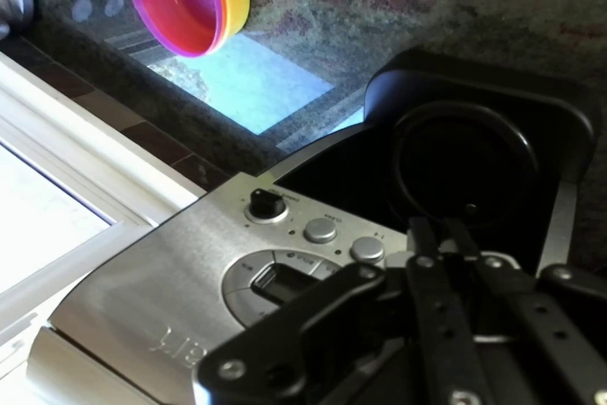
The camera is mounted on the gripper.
the black knob near (267, 207) aperture needed: 0.7 in
the black knob near (267, 207) camera distance: 7.7 in
